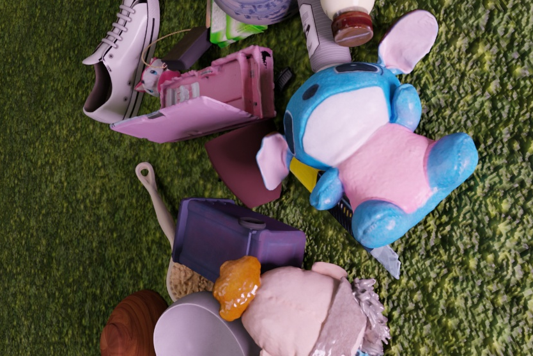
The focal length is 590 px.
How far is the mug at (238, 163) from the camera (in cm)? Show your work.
Edge pixels: (237, 129), (266, 203)
Actual span across the view ≈ 9.5 cm
Span in the image = √((266 - 237)² + (203 - 129)²) = 79 px
Depth = focal length · actual span / span in the image = 590 · 9.5 / 79 = 70.9 cm
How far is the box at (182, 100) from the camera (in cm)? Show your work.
Edge pixels: (110, 126), (273, 80)
Actual span across the view ≈ 21.7 cm
Span in the image = √((273 - 110)² + (126 - 80)²) = 169 px
Depth = focal length · actual span / span in the image = 590 · 21.7 / 169 = 75.8 cm
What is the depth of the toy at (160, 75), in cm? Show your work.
Edge pixels: (159, 58), (137, 91)
Actual span across the view ≈ 6.1 cm
Span in the image = √((159 - 137)² + (91 - 58)²) = 40 px
Depth = focal length · actual span / span in the image = 590 · 6.1 / 40 = 90.0 cm
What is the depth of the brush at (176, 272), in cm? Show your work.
Edge pixels: (136, 165), (202, 291)
Actual span across the view ≈ 20.2 cm
Span in the image = √((202 - 136)² + (291 - 165)²) = 142 px
Depth = focal length · actual span / span in the image = 590 · 20.2 / 142 = 83.9 cm
